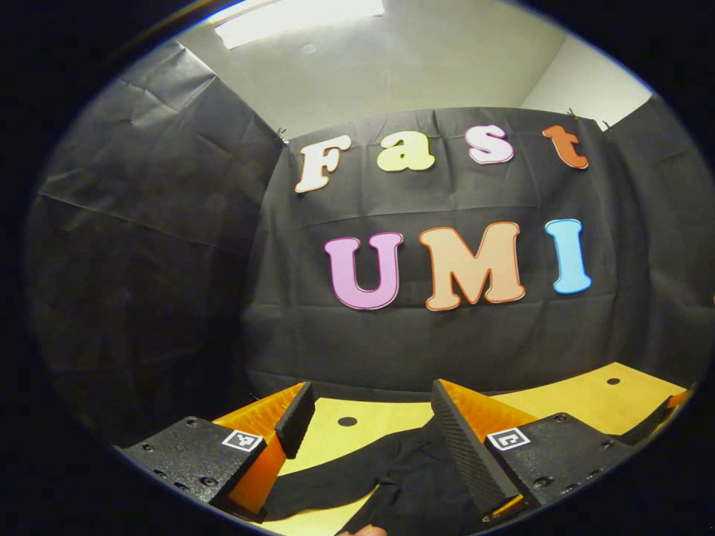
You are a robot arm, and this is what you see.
(1) Length of the straight line joining the point at (461, 233) and the point at (509, 346)?
A: 455 mm
B: 240 mm
Solution: A
(2) Length of the straight line joining the point at (251, 313) and the point at (383, 306)?
A: 873 mm
B: 558 mm
Solution: B
(3) Length of the straight line joining the point at (393, 371) and the point at (514, 266)?
A: 564 mm
B: 1432 mm
C: 354 mm
D: 899 mm
Solution: A
(4) How far off is the point at (509, 346) from whoever took this picture?
A: 363 mm
B: 609 mm
Solution: B
(5) How far back from the lens is the point at (251, 313)?
A: 1972 mm
B: 422 mm
C: 912 mm
D: 195 mm
Solution: C
(6) Do you think the point at (393, 371) or the point at (514, 266) is closer to the camera?
A: the point at (393, 371)
B: the point at (514, 266)
Solution: B
